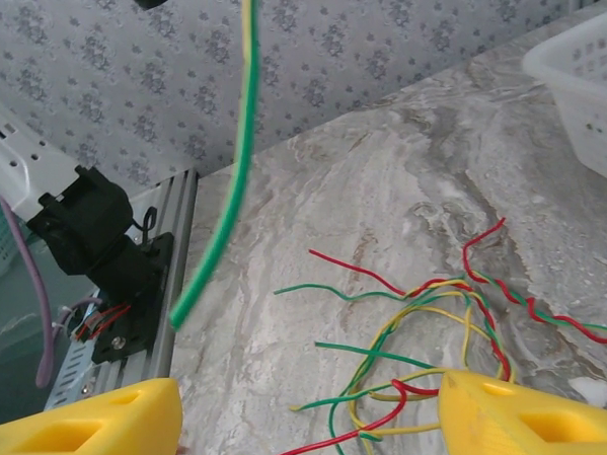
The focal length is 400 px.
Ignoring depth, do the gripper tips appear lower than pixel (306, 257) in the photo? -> Yes.
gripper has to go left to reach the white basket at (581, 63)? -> no
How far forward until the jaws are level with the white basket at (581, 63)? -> The forward offset of the white basket at (581, 63) from the gripper's fingertips along the tool axis is 0.287 meters.
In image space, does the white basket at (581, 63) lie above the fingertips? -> Yes.
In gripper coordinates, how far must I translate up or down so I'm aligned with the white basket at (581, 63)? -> The gripper's vertical error to the white basket at (581, 63), expressed in its own frame, is 0.069 meters up.
